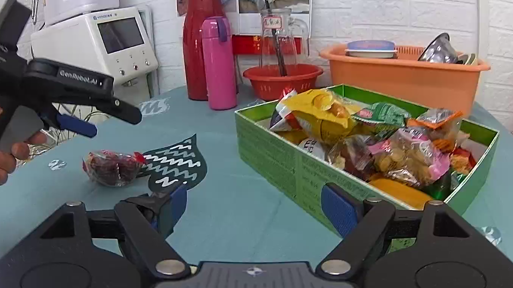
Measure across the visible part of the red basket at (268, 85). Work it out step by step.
True span ≈ 14.2 cm
Opposite edges: (251, 84), (315, 80)
Span in the image = √((315 - 251)² + (84 - 80)²) = 64 px
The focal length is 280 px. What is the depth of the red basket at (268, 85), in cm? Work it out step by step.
Depth = focal length · true span / span in the image = 280 · 14.2 / 64 = 62.1 cm
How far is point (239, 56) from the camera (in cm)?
76.3
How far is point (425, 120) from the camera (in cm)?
25.7
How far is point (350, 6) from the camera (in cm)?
63.6
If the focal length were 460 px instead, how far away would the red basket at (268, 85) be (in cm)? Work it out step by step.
Depth = focal length · true span / span in the image = 460 · 14.2 / 64 = 102.1 cm
